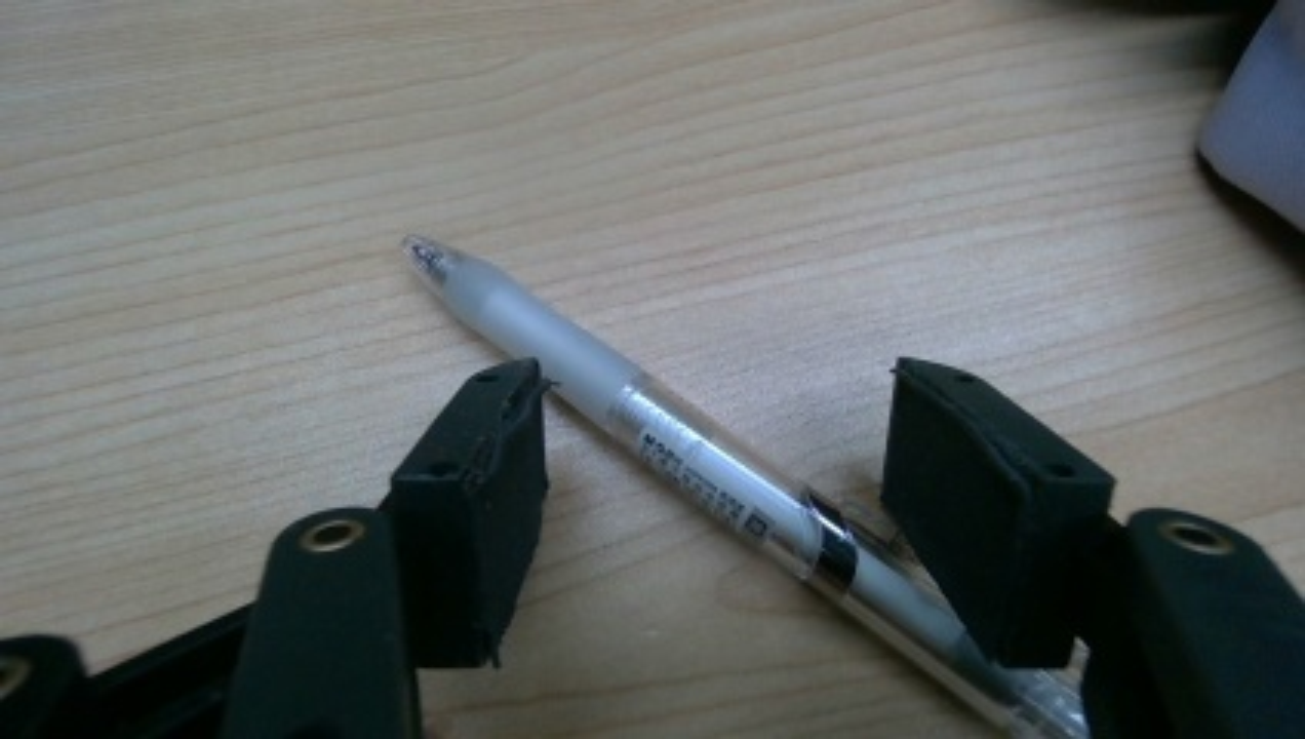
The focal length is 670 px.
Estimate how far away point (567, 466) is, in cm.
11.4
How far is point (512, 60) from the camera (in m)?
0.160
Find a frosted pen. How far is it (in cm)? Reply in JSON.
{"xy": [774, 509], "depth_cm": 10.0}
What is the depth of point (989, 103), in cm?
15.1
